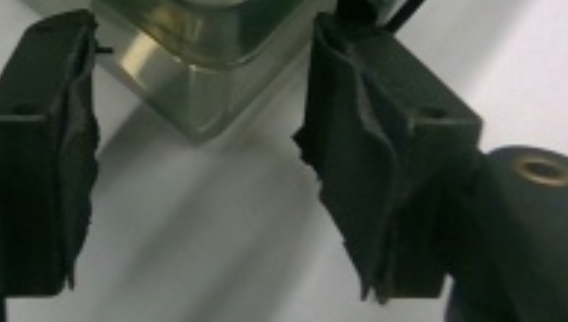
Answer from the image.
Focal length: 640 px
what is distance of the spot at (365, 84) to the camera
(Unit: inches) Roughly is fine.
roughly 3 in

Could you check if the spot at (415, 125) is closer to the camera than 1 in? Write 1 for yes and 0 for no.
0

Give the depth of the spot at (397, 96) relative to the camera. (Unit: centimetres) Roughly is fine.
roughly 7 cm

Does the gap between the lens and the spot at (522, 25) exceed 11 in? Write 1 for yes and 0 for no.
0

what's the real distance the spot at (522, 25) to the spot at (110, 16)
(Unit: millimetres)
roughly 87 mm

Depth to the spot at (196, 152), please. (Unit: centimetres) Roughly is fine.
roughly 11 cm

